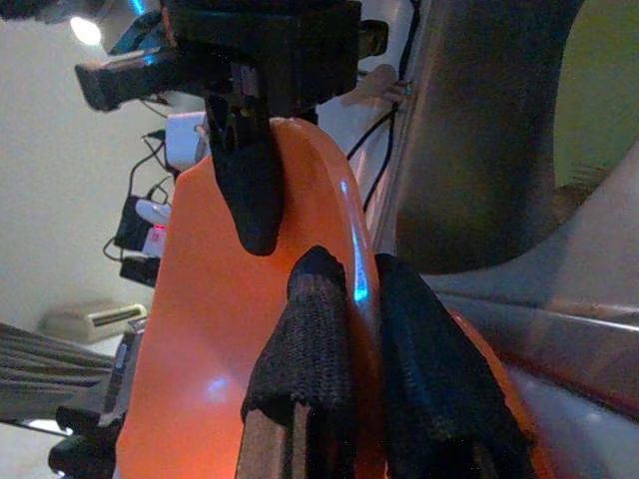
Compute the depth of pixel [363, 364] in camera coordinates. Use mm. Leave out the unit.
71
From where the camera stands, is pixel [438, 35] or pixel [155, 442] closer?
pixel [155, 442]
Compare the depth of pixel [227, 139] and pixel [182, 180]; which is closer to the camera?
pixel [227, 139]
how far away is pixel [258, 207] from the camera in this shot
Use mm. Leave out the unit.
166
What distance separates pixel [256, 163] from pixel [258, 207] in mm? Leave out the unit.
20
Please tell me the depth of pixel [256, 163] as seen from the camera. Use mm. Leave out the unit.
155
